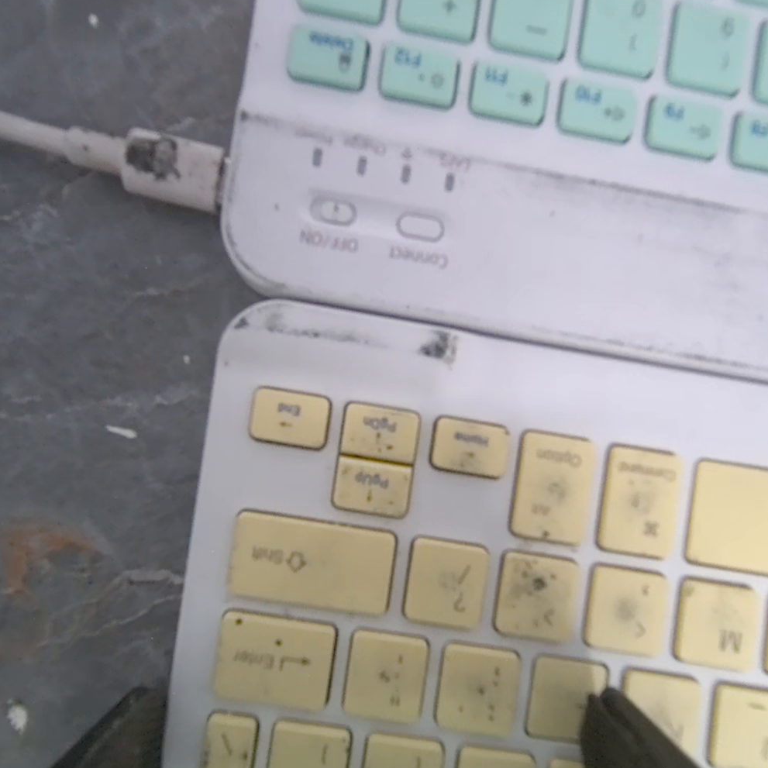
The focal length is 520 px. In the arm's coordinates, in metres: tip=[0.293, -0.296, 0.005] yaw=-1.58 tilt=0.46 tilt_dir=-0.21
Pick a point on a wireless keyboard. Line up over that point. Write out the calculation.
Wireless keyboard: pixel (494, 528)
Spot straight below the gripper: (378, 706)
Offset right in the picture ≈ 0.022 m
Offset up in the picture ≈ 0.031 m
Picture right, in the arm's axes = (cos(yaw), sin(yaw)) = (cos(-1.58), sin(-1.58)) = (-0.009, -1.000)
Picture up, in the arm's axes = (-sin(yaw), cos(yaw)) = (1.000, -0.009)
Move = offset right · picture right + offset up · picture up = 0.022 · (-0.009, -1.000) + 0.031 · (1.000, -0.009) = (0.031, -0.022) m
Target = tip + move = (0.293, -0.296) + (0.031, -0.022) = (0.324, -0.318) m
Length of the move = √(0.031² + (-0.022)²) = 0.038 m
Lined up before the move (within 0.02 m)? 0.038 ≥ 0.02, so no
